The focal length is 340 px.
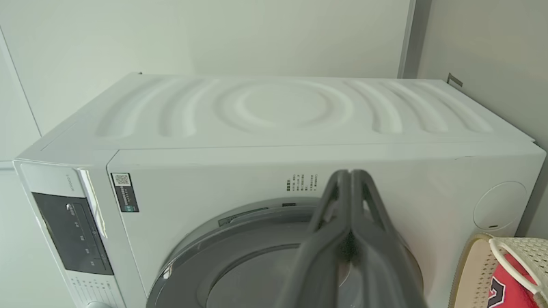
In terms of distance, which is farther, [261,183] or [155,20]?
[155,20]

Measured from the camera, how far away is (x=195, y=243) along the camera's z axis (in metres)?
0.418

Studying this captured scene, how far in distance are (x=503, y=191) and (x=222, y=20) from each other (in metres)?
0.665

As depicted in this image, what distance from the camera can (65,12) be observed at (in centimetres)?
77.6

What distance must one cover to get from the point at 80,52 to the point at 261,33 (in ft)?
1.294

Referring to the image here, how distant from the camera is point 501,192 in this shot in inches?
15.68

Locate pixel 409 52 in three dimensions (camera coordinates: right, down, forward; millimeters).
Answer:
(332, -254, 789)

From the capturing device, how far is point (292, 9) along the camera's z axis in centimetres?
76.6

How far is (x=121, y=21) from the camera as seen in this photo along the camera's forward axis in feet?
2.568

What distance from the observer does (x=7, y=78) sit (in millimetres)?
836

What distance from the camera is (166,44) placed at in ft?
2.649

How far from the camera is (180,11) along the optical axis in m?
0.773

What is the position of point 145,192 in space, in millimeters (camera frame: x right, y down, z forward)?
(-138, 42, 398)

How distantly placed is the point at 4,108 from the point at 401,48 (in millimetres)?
938

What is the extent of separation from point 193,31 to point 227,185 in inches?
20.54

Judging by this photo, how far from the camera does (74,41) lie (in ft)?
2.627

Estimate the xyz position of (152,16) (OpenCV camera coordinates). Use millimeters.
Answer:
(-260, -300, 777)

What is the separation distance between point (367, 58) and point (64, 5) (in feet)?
2.187

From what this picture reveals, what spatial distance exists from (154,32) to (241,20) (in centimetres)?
19.2

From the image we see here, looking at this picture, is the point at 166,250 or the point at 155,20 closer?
the point at 166,250
